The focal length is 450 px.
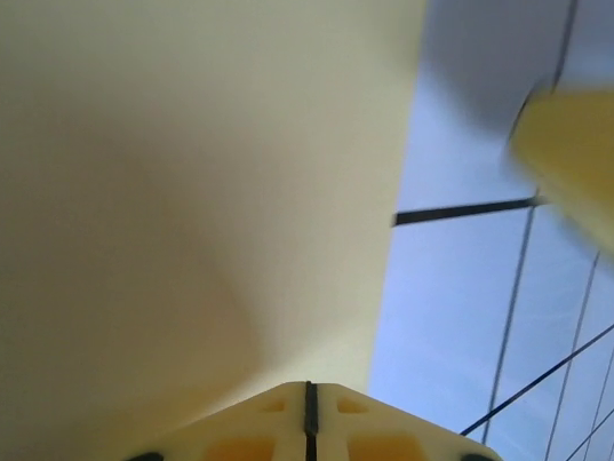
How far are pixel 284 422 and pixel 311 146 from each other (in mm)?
58

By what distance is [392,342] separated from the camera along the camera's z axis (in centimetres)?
14.1

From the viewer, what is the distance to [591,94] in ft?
0.27

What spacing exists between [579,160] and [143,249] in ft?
0.26

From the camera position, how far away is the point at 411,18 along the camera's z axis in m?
0.11

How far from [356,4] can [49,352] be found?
0.09m

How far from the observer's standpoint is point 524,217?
18.1 centimetres

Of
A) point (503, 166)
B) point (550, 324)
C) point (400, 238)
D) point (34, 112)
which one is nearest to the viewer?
point (34, 112)

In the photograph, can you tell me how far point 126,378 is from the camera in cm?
8.5

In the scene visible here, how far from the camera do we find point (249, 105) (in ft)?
0.29

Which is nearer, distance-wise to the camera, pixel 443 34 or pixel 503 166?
pixel 443 34

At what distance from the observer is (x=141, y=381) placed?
8.7cm

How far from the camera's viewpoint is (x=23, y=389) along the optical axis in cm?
7.3

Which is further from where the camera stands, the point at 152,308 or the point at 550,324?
the point at 550,324

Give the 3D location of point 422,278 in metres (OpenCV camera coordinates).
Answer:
(0.037, 0.015, 0.143)

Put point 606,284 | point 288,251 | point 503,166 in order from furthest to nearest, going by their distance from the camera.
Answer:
1. point 606,284
2. point 503,166
3. point 288,251

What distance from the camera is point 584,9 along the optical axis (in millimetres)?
174

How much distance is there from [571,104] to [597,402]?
35.3 cm

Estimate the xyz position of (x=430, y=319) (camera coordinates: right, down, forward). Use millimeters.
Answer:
(42, 30, 153)

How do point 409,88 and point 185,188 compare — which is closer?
point 185,188

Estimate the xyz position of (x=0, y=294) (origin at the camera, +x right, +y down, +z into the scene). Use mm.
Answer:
(-47, 10, 68)

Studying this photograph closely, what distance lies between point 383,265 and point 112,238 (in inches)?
2.98

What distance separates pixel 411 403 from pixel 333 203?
0.09 m
